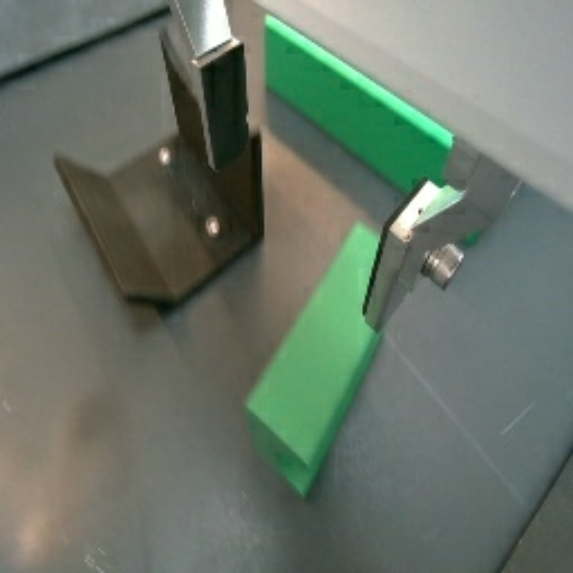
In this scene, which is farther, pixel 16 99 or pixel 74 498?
pixel 16 99

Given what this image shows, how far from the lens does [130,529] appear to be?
186 millimetres

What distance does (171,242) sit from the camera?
0.260 metres

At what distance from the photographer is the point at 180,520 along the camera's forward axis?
18.8 cm

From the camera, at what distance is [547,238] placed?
273mm

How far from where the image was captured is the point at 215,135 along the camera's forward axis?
158mm

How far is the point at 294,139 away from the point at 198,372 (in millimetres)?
185

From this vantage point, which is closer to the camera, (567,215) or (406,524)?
(406,524)

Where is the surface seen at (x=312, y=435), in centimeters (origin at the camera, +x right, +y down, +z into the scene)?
(1.4, 4.8, 14.9)

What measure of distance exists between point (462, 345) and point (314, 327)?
0.123m

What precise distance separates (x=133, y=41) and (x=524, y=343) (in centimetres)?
43.9

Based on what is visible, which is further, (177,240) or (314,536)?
(177,240)

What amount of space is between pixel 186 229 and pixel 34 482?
0.151 m

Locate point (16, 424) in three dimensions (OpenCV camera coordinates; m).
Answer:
(-0.159, 0.062, 0.209)

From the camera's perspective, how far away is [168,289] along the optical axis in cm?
24.1

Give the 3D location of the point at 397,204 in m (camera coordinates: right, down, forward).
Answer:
(0.097, -0.051, 0.287)

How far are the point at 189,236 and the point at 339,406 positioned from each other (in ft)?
0.519

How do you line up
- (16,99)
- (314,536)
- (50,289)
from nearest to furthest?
(314,536) → (50,289) → (16,99)

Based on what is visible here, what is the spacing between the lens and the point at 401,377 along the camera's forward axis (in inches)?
8.80

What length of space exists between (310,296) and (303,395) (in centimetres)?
9.8

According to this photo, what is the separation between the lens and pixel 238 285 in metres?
0.253

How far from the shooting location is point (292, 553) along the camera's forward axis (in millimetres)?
181

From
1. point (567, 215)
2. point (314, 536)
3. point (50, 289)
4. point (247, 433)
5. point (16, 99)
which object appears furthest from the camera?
point (16, 99)
